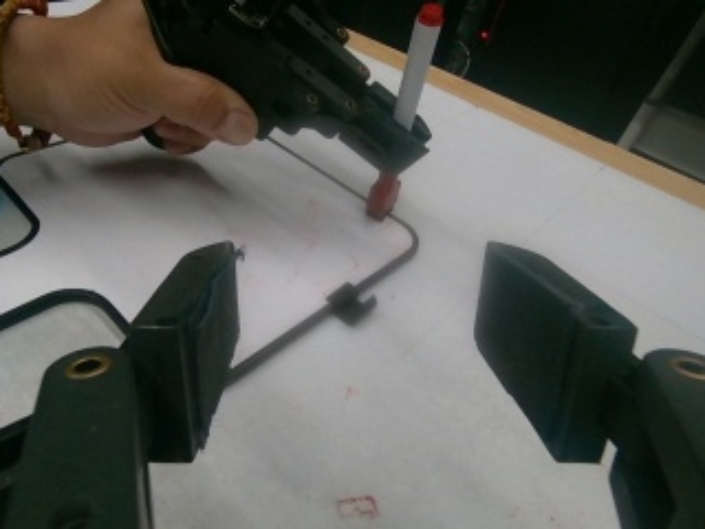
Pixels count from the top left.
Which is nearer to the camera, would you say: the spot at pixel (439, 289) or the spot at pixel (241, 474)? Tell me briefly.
The spot at pixel (241, 474), it seems.
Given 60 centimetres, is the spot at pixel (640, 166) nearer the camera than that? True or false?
true
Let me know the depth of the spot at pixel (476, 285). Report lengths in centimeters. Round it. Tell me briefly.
Depth: 26 centimetres.
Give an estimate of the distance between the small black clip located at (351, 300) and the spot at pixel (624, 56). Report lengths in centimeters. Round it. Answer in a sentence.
I'd say 165 centimetres.
